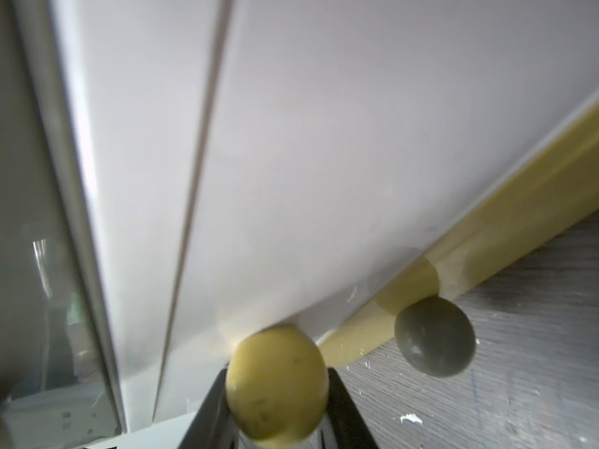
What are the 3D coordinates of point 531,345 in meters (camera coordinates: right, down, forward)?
(0.092, 0.045, 0.116)

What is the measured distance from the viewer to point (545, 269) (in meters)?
0.111

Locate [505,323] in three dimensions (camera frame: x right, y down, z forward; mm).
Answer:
(87, 39, 123)

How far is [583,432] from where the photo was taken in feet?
0.340

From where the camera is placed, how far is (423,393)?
0.158m

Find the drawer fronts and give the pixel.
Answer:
(330, 144)

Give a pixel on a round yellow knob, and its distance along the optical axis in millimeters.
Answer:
(276, 384), 74 millimeters

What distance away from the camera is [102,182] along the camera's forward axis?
0.122 ft

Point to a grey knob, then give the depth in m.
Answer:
[433, 341], 0.104 m

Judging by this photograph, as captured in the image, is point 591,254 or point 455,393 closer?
point 591,254

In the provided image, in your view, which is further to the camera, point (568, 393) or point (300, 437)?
point (568, 393)

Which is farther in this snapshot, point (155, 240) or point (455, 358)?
point (455, 358)

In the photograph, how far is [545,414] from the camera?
11.2cm

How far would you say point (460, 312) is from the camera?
11.0 cm

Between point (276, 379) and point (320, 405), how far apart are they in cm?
1.4

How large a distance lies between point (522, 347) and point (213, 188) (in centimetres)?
13.9

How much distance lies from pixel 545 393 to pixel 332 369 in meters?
0.087

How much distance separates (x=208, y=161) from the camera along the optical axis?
0.128 feet

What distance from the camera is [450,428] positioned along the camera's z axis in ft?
0.476
